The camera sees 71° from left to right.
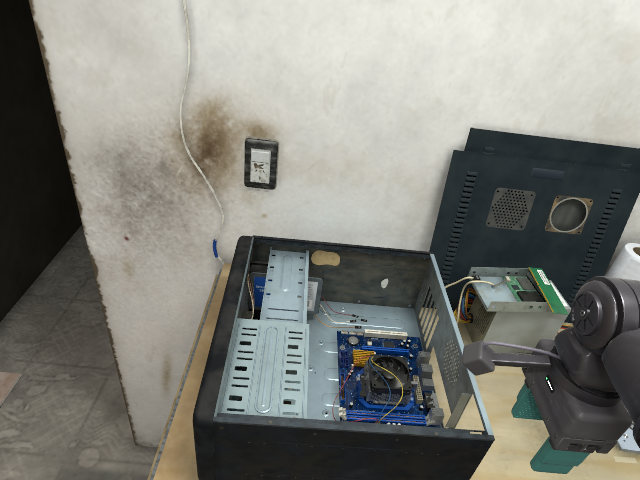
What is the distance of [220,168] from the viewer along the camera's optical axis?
3.107 feet

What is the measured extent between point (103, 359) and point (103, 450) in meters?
0.415

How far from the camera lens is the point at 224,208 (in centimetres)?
100.5

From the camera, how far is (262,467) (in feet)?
2.101

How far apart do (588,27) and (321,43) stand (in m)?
0.460

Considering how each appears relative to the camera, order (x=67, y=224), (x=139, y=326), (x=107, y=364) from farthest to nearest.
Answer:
(x=67, y=224)
(x=107, y=364)
(x=139, y=326)

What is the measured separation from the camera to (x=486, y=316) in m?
0.916

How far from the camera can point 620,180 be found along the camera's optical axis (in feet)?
3.003

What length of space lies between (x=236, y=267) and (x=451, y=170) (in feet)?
1.546

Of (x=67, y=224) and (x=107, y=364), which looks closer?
(x=107, y=364)

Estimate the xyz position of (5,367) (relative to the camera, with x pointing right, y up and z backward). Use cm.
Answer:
(-126.9, -51.4, -180.2)

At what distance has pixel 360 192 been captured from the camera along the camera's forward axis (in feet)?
3.183

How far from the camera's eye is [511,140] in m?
0.885

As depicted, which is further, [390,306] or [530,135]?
[390,306]

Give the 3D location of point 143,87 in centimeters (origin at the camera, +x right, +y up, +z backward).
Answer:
(-33.6, 29.1, -85.2)

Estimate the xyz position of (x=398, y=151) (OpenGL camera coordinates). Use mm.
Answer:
(160, 181, -912)

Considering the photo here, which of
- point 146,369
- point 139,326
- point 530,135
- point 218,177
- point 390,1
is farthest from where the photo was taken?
point 146,369

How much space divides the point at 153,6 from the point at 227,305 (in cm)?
52.9

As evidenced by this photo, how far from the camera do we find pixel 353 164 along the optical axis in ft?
3.057

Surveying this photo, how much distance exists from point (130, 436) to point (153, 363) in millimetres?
501

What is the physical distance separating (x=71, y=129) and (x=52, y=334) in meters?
1.401

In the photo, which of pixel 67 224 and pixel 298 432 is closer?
pixel 298 432

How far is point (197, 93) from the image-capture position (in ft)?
2.805
